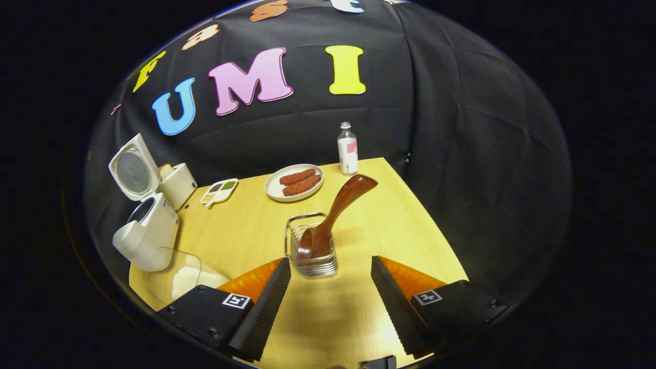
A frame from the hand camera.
Quick one: depth of the little divided dish at (219, 191)? Tell me briefly.
About 568 millimetres.

Tell me the distance from the camera to the wooden spoon at (333, 215). Tell me briefly.
I'd estimate 207 millimetres.

I'm wondering how far the spot at (225, 248) is from the small bottle at (348, 148). Tell me briefly.
Estimated: 485 millimetres.

